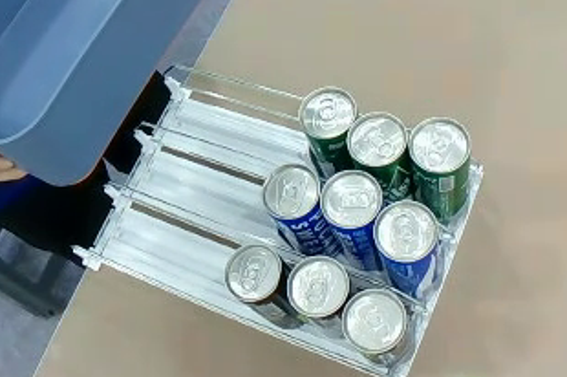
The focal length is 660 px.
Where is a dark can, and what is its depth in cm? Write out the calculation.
Position in the image: (293, 185)
Opposite edges: (276, 221), (319, 207)
Size in pixels = sqrt((319 - 276)**2 + (221 - 207)**2) = 45 px
Physical size ~ 3.8 cm
Distance = focal length * physical size / size in pixels = 660 * 3.8 / 45 = 55.7 cm
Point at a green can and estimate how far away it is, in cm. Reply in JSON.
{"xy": [439, 141], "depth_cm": 53.4}
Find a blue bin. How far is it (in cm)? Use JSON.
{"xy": [37, 50], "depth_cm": 59.4}
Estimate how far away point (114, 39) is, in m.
0.48
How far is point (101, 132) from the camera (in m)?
0.52
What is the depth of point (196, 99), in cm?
78.5
